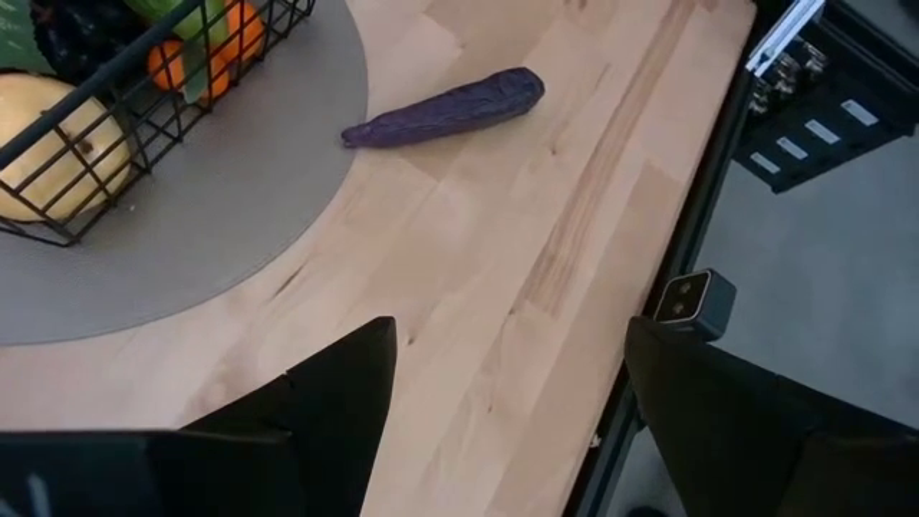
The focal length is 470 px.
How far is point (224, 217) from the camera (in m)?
0.289
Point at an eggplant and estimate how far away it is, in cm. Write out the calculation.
Pixel: (474, 106)
Edges: (364, 146), (541, 82)
Apparent span = √((541 − 364)² + (146 − 82)²) = 188 px
Real span ≈ 15.1 cm
Depth = focal length × real span ÷ apparent span = 470 × 15.1 ÷ 188 = 37.8 cm
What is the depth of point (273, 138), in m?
0.317
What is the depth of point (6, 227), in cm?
23.8
